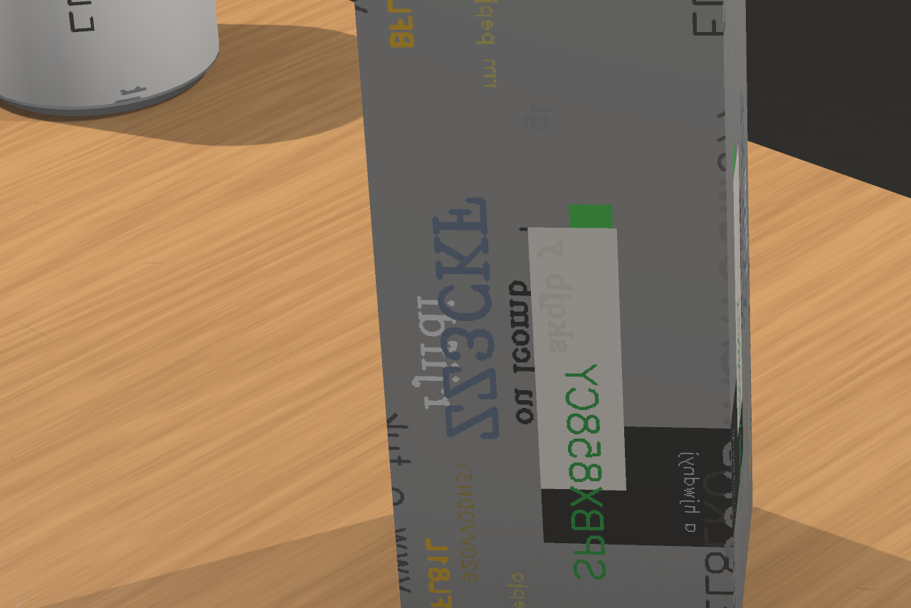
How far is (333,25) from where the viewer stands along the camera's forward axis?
3.268ft

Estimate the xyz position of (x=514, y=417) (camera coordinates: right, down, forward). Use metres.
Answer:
(0.012, 0.023, 0.650)

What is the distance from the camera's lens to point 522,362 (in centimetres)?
64.3

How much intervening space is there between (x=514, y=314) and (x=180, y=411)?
172mm

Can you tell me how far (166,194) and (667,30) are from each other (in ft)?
1.039

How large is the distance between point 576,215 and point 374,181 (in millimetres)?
40

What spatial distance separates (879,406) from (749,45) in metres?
2.103

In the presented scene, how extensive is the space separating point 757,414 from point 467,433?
0.451ft

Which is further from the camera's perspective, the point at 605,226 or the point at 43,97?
the point at 43,97

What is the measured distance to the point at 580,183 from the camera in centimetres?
62.2

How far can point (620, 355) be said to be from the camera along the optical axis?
63.9 centimetres

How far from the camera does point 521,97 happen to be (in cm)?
61.5

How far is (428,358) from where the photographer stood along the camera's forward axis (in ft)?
2.119

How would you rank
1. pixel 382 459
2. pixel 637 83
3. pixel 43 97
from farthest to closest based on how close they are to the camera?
1. pixel 43 97
2. pixel 382 459
3. pixel 637 83

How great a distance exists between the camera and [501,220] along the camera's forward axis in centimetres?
62.9

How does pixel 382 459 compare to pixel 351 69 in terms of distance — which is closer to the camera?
pixel 382 459

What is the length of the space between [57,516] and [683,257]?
19.3 centimetres

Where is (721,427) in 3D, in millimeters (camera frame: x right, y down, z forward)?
(54, 25, 644)

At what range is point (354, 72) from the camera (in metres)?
0.963

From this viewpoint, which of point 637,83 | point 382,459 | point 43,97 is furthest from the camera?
point 43,97

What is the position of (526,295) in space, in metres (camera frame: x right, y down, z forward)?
(0.014, -0.002, 0.636)

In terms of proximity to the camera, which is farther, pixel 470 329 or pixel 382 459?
pixel 382 459

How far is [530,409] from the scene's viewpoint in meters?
0.648
